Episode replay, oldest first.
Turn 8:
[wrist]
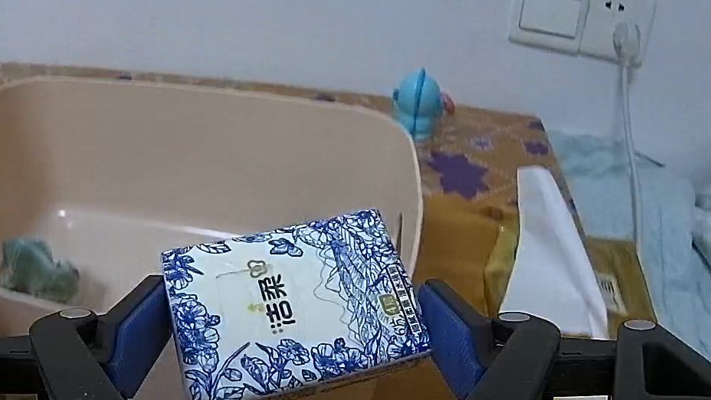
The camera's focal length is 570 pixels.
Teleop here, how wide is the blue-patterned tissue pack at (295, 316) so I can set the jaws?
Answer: Roughly 56 millimetres
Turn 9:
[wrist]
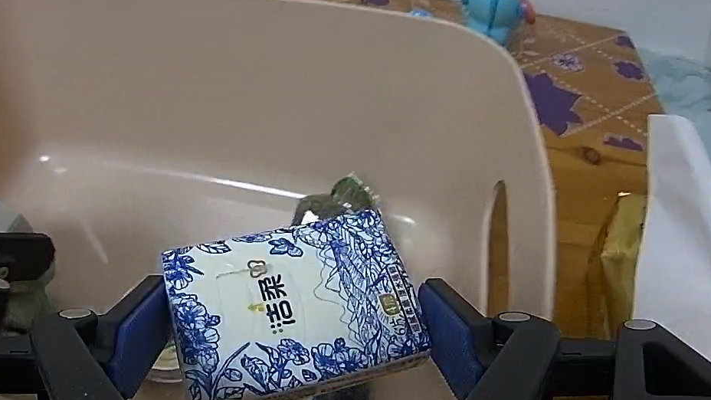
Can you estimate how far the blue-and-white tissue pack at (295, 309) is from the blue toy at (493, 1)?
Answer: Roughly 365 millimetres
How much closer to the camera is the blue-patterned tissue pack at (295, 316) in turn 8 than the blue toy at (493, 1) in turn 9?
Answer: 294 millimetres
